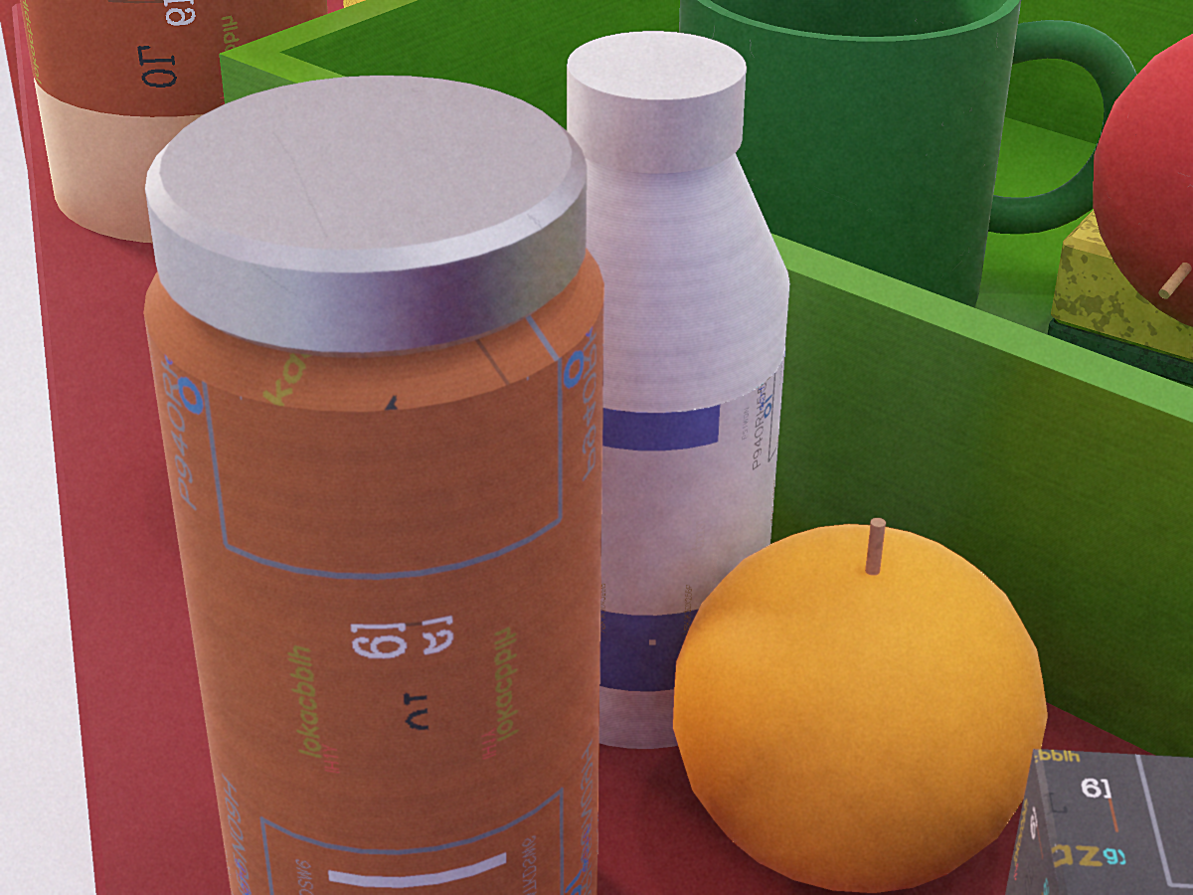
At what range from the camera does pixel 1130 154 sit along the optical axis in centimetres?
40.2

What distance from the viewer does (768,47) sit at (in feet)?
1.422

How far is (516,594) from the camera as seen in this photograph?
9.76 inches

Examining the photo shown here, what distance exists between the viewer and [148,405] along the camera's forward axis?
1.507ft

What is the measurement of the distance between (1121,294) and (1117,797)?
24.3cm

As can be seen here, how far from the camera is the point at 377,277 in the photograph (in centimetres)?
21.6

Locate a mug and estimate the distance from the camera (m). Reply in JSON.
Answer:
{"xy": [896, 125], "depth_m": 0.438}

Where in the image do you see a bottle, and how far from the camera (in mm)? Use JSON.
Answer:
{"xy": [674, 352], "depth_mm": 306}

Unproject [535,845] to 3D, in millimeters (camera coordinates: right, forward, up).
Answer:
(-9, 277, -61)

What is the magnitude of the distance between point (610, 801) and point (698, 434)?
77 mm

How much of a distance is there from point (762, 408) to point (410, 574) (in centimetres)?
10.4

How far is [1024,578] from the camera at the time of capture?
35.9 centimetres

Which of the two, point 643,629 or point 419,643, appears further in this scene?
point 643,629

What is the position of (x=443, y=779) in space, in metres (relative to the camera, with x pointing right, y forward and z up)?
(-0.022, 0.260, -0.048)

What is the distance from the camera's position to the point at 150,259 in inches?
20.65

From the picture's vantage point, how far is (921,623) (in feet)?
0.976

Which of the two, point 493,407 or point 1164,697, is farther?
point 1164,697

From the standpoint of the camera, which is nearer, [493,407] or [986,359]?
[493,407]

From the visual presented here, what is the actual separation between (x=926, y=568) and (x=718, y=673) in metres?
0.040
